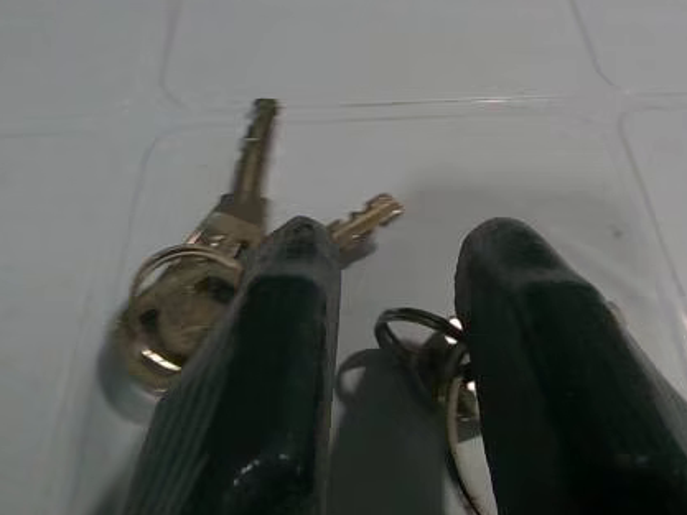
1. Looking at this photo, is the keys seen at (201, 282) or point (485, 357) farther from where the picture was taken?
The keys seen at (201, 282), by depth.
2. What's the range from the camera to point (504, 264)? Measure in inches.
The depth is 3.4 in.
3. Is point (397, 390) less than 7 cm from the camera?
no
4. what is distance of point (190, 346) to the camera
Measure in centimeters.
Roughly 10.9 cm from the viewpoint.
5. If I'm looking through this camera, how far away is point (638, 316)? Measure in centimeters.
About 12.5 cm.
